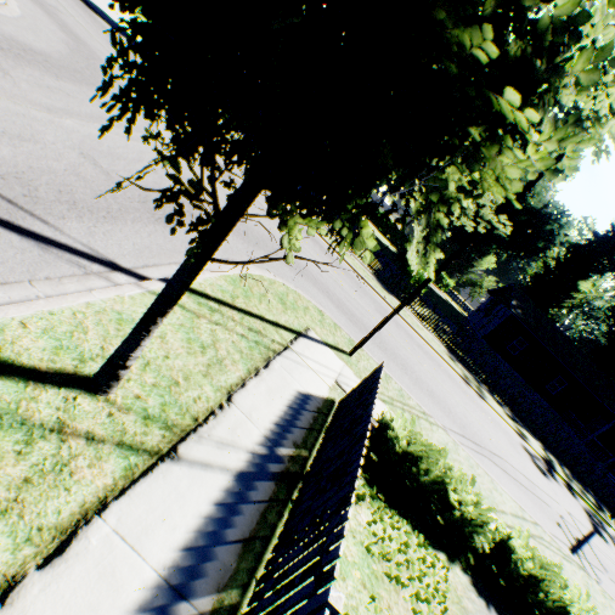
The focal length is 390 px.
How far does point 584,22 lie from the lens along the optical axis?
207cm

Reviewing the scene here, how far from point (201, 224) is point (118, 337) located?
102 inches

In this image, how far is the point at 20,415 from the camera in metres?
3.22

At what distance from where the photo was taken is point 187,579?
3.11 metres

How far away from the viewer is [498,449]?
545 inches

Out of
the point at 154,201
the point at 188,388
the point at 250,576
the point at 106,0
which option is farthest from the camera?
the point at 106,0

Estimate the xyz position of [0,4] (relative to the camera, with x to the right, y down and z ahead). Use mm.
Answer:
(-7866, -7769, 10821)

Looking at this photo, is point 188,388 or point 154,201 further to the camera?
point 188,388

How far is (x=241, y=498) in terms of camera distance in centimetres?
408

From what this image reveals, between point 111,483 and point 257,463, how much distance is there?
175 centimetres

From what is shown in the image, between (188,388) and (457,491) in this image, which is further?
(457,491)

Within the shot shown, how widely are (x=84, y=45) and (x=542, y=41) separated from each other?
53.6 feet

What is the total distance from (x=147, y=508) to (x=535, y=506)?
13022 millimetres

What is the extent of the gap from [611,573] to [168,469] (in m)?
16.5

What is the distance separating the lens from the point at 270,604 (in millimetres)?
2983

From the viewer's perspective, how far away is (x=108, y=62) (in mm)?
2007

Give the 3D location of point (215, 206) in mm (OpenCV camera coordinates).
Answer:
(-616, -681, 2713)

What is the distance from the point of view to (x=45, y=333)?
3981mm

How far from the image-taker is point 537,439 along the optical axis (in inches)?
848

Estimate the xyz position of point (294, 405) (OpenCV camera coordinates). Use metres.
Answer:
(-0.19, 1.58, 6.18)

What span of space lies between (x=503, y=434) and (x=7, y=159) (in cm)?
1827

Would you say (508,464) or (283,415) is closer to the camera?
(283,415)

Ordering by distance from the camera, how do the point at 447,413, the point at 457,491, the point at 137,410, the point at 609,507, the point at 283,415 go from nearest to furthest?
the point at 137,410
the point at 283,415
the point at 457,491
the point at 447,413
the point at 609,507
